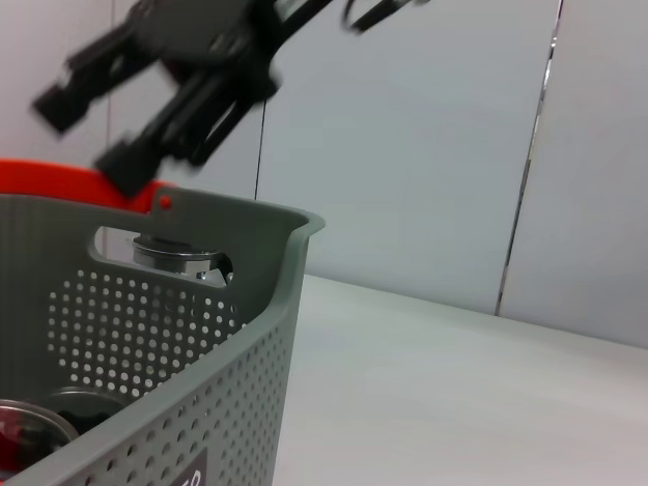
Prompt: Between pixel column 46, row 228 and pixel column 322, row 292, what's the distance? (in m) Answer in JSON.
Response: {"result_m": 0.47}

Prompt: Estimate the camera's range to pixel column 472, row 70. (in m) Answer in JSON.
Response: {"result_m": 0.83}

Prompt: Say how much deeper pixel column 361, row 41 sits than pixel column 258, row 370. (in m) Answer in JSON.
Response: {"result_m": 0.56}

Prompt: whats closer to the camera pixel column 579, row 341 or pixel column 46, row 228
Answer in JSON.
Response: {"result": "pixel column 46, row 228"}

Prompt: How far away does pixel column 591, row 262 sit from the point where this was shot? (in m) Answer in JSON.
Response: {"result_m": 0.82}

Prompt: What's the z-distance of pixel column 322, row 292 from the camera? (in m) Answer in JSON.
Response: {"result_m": 0.87}

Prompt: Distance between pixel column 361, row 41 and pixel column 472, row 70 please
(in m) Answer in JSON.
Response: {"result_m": 0.16}

